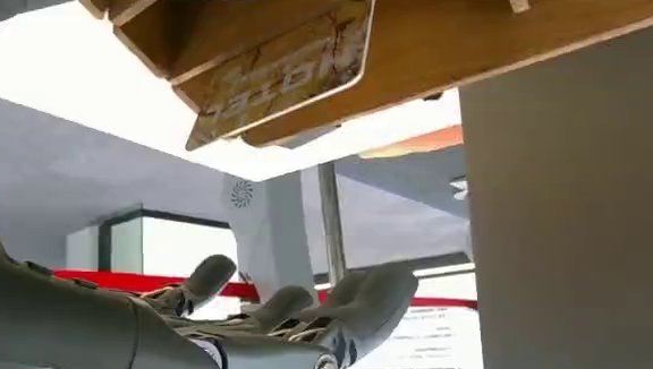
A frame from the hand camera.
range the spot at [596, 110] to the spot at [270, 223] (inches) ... 48.4
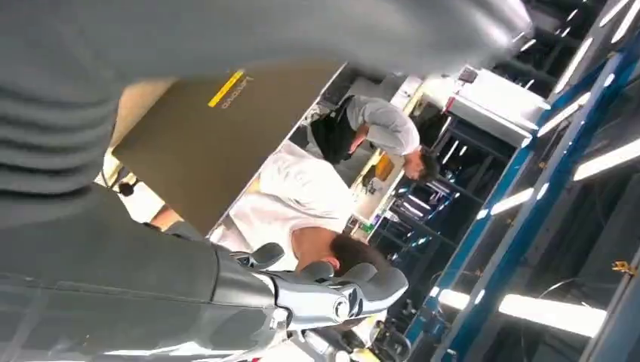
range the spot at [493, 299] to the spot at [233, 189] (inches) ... 155.6
